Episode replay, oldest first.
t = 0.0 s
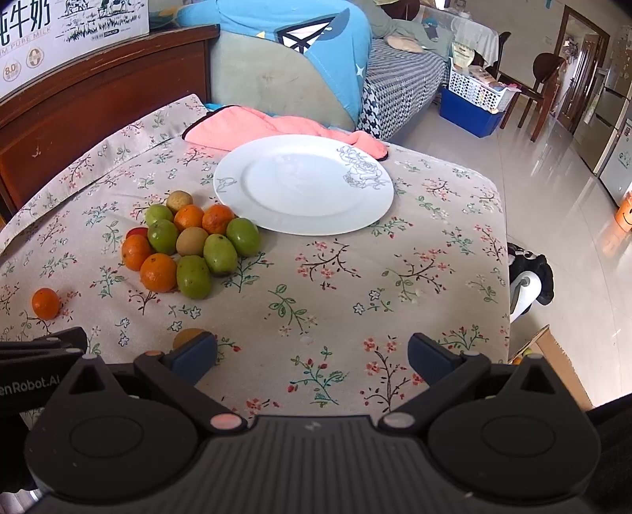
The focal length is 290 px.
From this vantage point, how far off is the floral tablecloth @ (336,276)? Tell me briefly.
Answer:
Close to 250 mm.
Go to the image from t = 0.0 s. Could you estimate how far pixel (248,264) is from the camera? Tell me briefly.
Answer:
About 251 mm.
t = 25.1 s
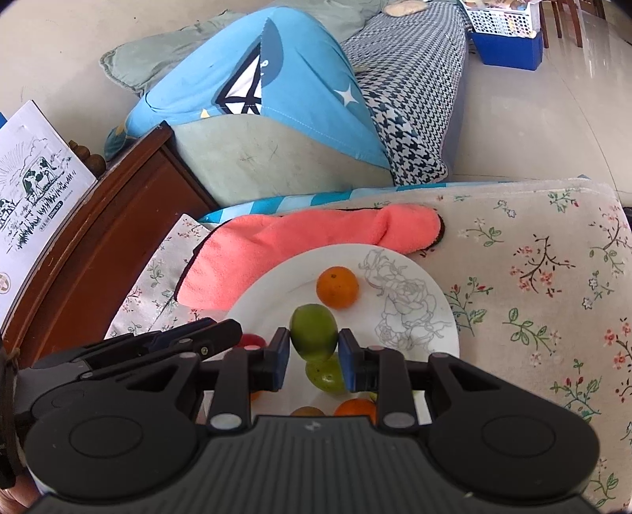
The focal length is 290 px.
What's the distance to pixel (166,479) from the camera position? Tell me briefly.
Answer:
About 36 mm from the camera.
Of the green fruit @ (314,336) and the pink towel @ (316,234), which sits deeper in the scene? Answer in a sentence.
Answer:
The farther one is the pink towel.
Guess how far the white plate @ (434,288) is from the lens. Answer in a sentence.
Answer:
The white plate @ (434,288) sits about 192 mm away.
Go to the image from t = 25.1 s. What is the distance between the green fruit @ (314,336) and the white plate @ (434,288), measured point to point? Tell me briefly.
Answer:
Somewhere around 102 mm.
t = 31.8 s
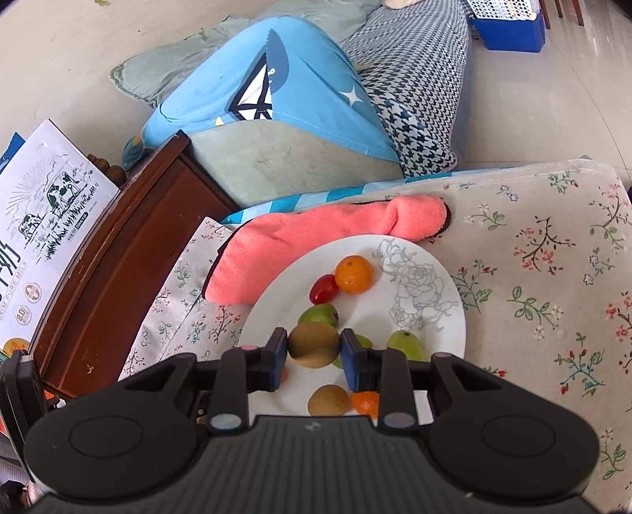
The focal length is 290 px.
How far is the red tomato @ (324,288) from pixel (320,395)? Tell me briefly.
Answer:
95 mm
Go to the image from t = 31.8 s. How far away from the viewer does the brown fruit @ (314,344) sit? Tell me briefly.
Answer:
Close to 129 mm.
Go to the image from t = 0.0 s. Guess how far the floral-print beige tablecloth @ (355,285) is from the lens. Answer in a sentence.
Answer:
It's roughly 247 mm from the lens.
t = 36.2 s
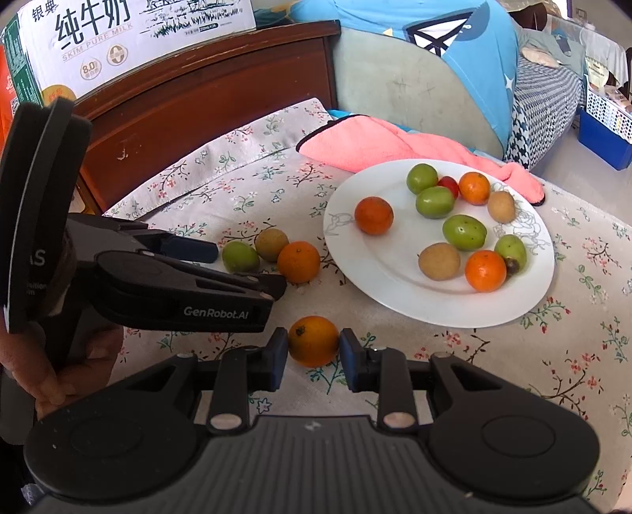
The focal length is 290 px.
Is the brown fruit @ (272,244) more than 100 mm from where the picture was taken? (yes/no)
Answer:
yes
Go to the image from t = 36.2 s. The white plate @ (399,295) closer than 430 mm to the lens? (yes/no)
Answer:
yes
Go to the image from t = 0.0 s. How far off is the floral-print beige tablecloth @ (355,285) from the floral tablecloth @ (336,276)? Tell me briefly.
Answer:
roughly 18 mm
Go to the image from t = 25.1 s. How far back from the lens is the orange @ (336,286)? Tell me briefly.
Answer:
Looks like 218 mm.
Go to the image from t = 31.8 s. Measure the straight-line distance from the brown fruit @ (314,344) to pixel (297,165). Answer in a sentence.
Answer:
It comes to 313 mm.
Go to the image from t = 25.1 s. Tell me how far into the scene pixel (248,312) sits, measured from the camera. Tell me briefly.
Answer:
Roughly 266 mm.
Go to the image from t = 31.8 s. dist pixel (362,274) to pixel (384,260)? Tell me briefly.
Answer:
About 28 mm apart.
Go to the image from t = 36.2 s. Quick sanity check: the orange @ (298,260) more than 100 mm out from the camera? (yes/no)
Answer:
yes
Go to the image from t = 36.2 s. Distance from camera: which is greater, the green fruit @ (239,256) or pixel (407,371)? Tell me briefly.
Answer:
the green fruit @ (239,256)
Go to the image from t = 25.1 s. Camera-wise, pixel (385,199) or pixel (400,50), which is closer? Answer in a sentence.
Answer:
Pixel (385,199) is nearer the lens.
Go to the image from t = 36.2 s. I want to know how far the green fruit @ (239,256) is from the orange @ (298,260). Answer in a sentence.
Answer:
It comes to 48 mm.
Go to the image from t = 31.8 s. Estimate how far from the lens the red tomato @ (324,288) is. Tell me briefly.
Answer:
Approximately 253 mm.
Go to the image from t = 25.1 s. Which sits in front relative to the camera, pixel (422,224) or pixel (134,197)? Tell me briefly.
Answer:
Closer: pixel (422,224)
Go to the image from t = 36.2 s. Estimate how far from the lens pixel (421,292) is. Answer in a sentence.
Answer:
It's about 187 mm away.
